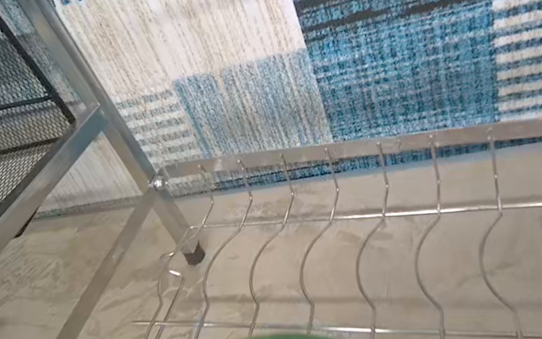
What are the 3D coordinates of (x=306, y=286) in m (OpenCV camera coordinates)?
(0.026, 0.079, 0.337)

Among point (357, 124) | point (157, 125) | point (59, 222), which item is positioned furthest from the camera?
point (59, 222)

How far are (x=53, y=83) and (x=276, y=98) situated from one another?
0.21m

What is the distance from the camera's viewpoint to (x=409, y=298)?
0.30 metres

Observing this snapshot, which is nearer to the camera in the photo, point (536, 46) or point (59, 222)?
point (536, 46)

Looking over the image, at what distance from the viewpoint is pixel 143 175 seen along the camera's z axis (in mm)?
342

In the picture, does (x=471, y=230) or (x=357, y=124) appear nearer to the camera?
(x=471, y=230)

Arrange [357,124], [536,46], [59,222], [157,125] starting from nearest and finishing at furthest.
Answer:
[536,46]
[357,124]
[157,125]
[59,222]

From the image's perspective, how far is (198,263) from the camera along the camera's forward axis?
1.290ft

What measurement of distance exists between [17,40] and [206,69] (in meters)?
0.16

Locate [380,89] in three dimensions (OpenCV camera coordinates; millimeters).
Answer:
(92, -62, 391)

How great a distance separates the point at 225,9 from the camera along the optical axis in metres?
0.38

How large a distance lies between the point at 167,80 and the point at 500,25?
0.28 meters

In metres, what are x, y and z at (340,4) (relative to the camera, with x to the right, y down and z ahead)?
(0.054, -0.118, 0.356)

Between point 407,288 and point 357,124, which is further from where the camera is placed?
point 357,124

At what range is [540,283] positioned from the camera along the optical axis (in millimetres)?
277

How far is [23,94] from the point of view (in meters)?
0.43

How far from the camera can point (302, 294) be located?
13.11 inches

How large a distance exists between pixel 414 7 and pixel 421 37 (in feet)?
0.07

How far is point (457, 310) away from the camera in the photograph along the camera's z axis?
28.5 cm

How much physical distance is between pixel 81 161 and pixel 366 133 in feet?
0.99

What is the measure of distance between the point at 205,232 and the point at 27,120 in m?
0.20

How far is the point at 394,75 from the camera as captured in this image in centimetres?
38.1
